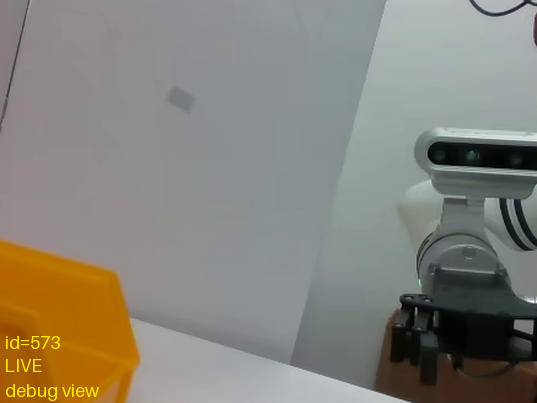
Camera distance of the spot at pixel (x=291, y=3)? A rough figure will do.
The z-distance from the camera to the spot at pixel (x=291, y=3) is 835 millimetres.
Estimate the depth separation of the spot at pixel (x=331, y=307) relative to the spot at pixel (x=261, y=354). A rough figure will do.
In this image, the spot at pixel (x=331, y=307) is behind the spot at pixel (x=261, y=354) by roughly 1835 millimetres.
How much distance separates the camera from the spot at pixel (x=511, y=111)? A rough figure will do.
Seen from the camera, the spot at pixel (x=511, y=111) lies at a depth of 2545 millimetres.
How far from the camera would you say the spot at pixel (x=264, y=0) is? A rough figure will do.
The spot at pixel (x=264, y=0) lies at roughly 837 millimetres from the camera.
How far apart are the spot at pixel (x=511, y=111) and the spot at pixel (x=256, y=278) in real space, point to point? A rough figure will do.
The segment joining the spot at pixel (x=511, y=111) and the spot at pixel (x=256, y=278) has a length of 1916 millimetres.
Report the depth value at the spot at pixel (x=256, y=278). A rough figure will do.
Measured from the camera, the spot at pixel (x=256, y=278) is 872 millimetres away.
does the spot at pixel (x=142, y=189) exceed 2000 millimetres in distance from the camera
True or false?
false
